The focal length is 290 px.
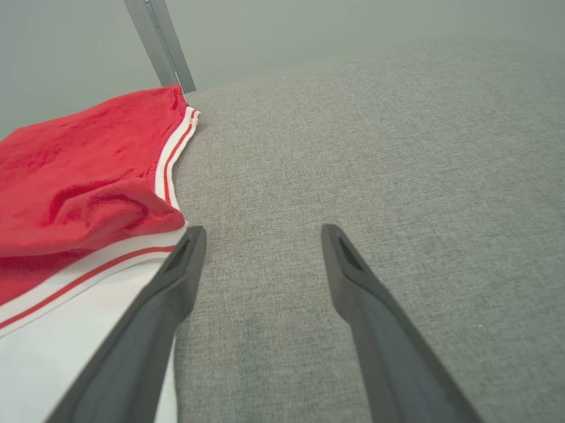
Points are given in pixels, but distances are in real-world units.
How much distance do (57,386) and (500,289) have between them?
21.1cm

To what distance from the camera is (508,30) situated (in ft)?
2.141

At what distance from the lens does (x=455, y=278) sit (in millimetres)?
144

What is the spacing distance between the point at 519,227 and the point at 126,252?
0.216m

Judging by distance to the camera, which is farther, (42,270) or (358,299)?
(42,270)

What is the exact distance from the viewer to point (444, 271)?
0.481 feet

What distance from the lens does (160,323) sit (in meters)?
0.068

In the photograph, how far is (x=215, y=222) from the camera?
182 millimetres

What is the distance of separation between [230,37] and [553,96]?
55.6 cm

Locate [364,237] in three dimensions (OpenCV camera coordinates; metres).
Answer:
(0.044, 0.014, 0.163)

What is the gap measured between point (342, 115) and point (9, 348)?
275 mm

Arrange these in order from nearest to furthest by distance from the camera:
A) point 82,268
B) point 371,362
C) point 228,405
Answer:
point 371,362, point 228,405, point 82,268

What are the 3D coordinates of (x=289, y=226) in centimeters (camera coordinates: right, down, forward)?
(0.4, 0.9, 17.3)

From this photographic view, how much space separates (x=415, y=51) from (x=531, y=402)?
0.341 m

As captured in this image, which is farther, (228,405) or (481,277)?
(481,277)

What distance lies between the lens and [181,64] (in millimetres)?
621

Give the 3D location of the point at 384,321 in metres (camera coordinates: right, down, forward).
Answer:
(0.025, 0.027, 0.073)

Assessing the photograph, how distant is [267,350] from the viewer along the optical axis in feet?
0.427

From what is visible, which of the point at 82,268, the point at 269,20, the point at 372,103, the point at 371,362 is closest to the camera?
the point at 371,362

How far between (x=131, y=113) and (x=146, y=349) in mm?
270

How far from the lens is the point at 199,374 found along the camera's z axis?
12.6cm

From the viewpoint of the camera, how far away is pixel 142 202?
141 mm

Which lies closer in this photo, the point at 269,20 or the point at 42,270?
the point at 42,270
